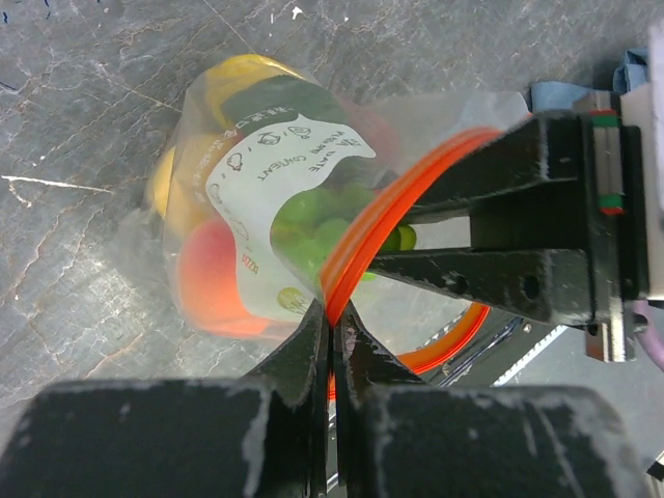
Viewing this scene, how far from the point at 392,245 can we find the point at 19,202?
269 millimetres

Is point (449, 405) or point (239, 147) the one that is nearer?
point (449, 405)

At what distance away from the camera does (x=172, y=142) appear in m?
0.31

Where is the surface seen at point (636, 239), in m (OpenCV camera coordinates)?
(0.082, -0.003, 0.111)

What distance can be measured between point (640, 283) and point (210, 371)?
1.092ft

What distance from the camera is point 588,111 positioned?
0.12m

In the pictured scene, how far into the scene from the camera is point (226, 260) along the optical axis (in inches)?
7.70

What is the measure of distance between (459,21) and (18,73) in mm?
379

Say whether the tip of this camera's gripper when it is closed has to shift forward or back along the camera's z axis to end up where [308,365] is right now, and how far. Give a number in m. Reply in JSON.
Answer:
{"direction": "back", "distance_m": 0.066}

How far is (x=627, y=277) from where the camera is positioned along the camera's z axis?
113 millimetres

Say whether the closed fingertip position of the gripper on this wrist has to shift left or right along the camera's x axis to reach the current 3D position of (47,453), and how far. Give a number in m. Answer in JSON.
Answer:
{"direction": "left", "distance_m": 0.019}

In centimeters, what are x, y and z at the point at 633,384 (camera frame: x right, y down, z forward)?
(47.2, 21.8, 64.0)

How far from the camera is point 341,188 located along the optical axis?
0.16m

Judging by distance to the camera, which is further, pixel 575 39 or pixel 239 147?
pixel 575 39

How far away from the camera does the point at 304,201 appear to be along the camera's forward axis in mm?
162

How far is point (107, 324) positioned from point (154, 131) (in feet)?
0.51

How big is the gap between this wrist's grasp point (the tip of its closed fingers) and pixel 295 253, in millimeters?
26

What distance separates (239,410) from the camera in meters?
0.03

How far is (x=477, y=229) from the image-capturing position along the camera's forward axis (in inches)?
6.48

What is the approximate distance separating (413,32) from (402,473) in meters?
0.42

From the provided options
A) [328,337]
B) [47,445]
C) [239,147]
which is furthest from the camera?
[239,147]

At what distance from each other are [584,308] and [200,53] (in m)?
0.32

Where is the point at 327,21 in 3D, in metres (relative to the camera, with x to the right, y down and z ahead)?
(-0.010, -0.197, 0.350)

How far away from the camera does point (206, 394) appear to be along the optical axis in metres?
0.03

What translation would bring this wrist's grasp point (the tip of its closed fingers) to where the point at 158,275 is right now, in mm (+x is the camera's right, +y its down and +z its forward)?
(-144, 3, 179)

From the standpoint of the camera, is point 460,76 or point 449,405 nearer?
point 449,405

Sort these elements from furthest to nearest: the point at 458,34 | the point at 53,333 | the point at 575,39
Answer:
1. the point at 575,39
2. the point at 458,34
3. the point at 53,333
